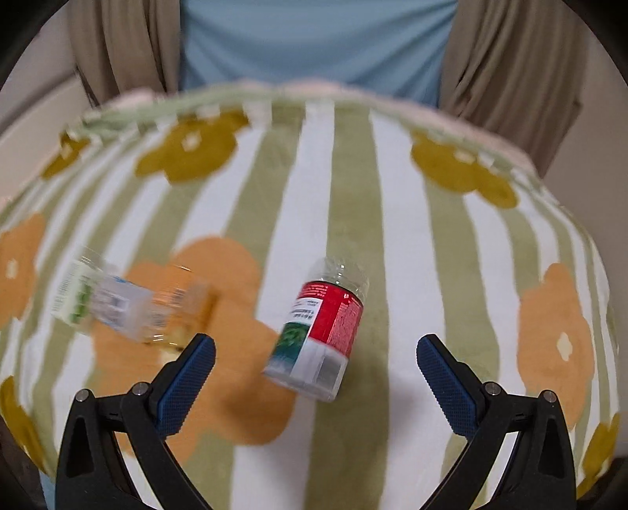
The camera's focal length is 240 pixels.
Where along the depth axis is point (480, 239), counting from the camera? roughly 27.4 centimeters
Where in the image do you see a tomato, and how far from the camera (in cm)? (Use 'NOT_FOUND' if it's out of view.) NOT_FOUND
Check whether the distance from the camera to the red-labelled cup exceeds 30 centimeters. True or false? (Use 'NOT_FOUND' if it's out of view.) false
